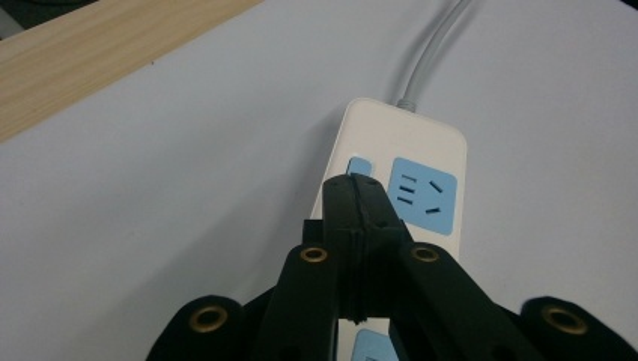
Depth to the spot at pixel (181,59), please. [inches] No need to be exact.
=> 8
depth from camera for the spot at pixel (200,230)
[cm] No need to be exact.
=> 17
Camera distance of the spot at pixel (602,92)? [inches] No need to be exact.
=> 10
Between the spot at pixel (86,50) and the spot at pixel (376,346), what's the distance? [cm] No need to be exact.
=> 27
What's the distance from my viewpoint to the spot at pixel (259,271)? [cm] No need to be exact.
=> 16
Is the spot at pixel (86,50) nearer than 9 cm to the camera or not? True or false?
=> False.
